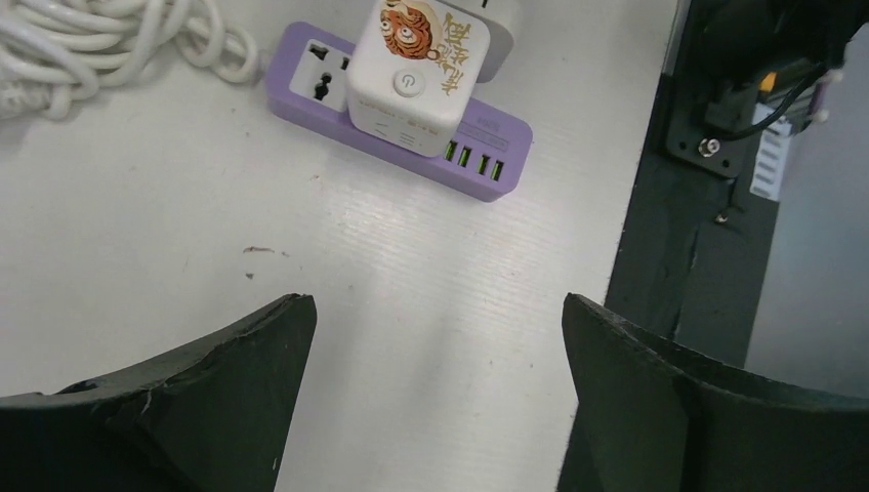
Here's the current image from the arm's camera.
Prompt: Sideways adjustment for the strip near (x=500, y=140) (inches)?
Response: right by 1.7

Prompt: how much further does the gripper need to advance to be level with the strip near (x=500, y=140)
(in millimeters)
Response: 152

